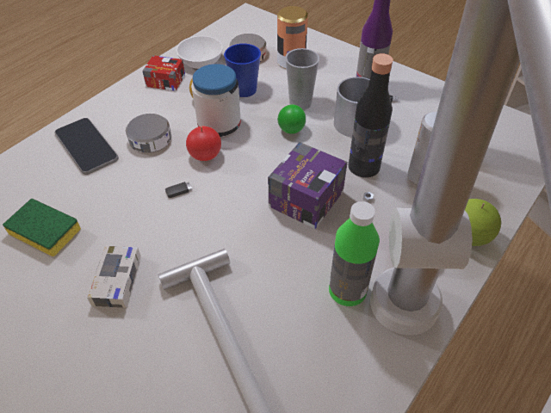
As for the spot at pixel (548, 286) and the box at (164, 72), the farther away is the spot at pixel (548, 286).
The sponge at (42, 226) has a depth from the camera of 85cm.
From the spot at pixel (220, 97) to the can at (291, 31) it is 26cm.
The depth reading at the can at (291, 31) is 110cm.
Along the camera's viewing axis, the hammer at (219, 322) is 73cm out.
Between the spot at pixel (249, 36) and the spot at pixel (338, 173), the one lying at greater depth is the spot at pixel (249, 36).
